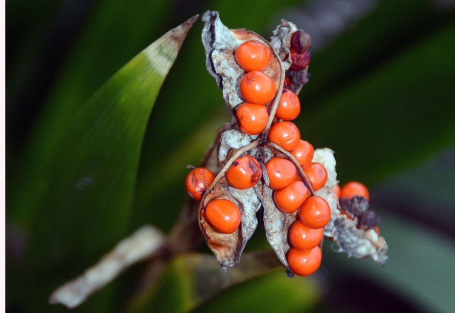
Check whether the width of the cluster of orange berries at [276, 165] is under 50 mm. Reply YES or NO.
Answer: YES.
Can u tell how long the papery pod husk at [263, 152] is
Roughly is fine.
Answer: 58 mm.
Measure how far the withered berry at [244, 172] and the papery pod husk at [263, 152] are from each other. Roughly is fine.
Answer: 9 mm.
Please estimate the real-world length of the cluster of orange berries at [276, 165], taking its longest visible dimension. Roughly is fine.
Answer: 49 mm.
